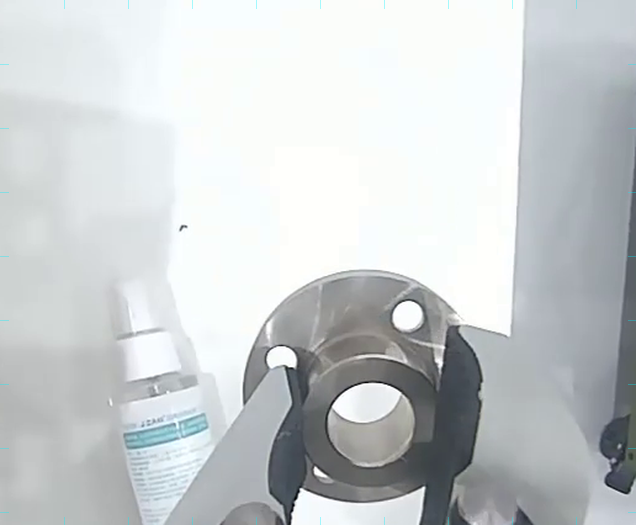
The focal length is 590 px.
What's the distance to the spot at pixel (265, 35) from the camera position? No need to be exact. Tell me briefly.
Somewhere near 0.31 m.
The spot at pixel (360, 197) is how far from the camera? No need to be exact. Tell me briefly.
Roughly 0.30 m from the viewpoint.
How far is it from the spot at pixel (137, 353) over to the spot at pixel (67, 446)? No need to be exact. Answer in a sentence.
My estimate is 0.06 m.
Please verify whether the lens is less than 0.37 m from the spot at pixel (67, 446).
yes
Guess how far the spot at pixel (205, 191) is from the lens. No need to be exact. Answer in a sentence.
That's 0.30 m.
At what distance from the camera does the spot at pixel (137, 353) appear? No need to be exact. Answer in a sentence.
I'd say 0.28 m.
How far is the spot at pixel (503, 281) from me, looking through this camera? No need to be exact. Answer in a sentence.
It's about 0.30 m away.
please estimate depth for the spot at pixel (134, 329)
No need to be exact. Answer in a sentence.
It's 0.29 m away.
